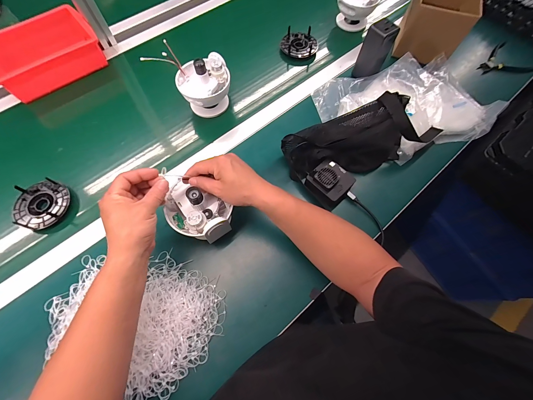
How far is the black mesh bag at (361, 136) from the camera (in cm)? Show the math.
Edges: (281, 149), (441, 130)
Physical size ~ 33.7 cm
Size in the image = sqrt((441 - 281)**2 + (149 - 130)**2) = 161 px
Focal length ~ 250 px
Depth = focal length * physical size / size in the image = 250 * 33.7 / 161 = 52.3 cm
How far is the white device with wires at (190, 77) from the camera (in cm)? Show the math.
Edges: (162, 39), (229, 104)
Physical size ~ 21.5 cm
Size in the image = sqrt((229 - 162)**2 + (104 - 39)**2) = 93 px
Depth = focal length * physical size / size in the image = 250 * 21.5 / 93 = 57.8 cm
